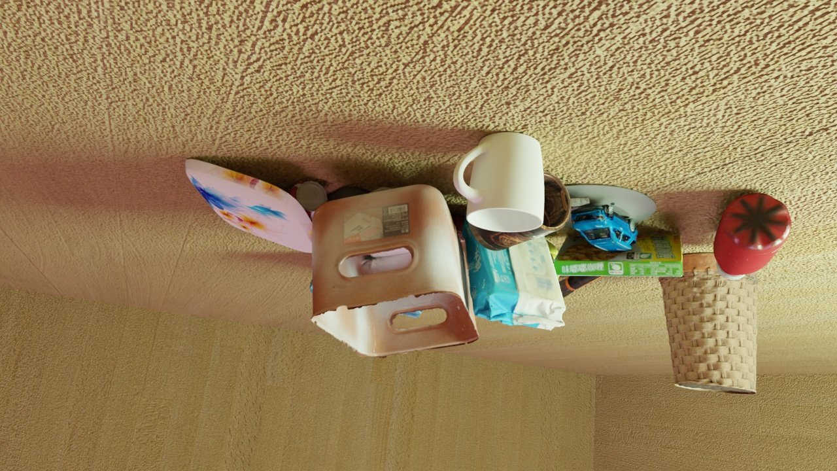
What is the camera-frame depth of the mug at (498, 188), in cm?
63.9
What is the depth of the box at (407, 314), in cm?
126.2
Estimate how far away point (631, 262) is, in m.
0.857
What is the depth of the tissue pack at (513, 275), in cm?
82.0
